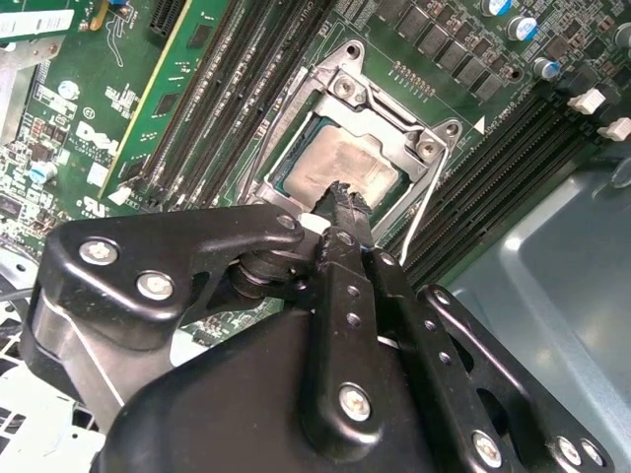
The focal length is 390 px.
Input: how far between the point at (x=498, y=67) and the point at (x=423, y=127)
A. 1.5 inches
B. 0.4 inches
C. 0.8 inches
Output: A.
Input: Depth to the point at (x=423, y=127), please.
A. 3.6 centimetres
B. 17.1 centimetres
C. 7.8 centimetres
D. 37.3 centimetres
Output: B.
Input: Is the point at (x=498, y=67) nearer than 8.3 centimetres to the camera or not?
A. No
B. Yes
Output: A.
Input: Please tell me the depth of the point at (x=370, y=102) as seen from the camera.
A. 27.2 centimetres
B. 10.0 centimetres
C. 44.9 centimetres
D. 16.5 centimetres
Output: D.
